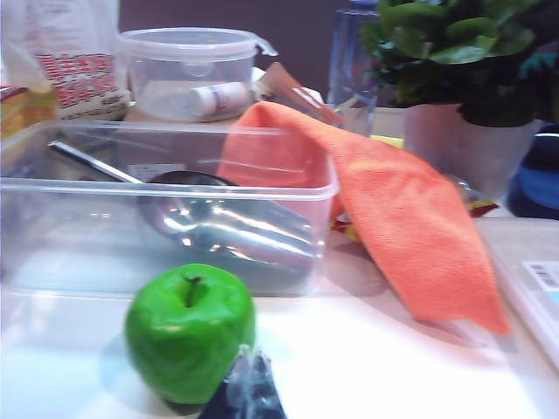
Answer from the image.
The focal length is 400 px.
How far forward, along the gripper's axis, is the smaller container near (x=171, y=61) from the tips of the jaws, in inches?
14.6 inches
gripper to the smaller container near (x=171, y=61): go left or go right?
left
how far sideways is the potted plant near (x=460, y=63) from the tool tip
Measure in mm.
142 millimetres right
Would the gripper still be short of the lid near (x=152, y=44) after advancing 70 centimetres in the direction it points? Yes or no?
no
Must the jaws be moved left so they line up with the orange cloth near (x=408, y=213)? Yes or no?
no
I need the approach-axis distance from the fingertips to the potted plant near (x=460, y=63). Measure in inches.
10.6 inches
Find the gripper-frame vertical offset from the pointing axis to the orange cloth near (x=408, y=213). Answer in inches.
3.4 inches down
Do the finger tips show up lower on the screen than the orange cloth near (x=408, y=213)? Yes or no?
yes
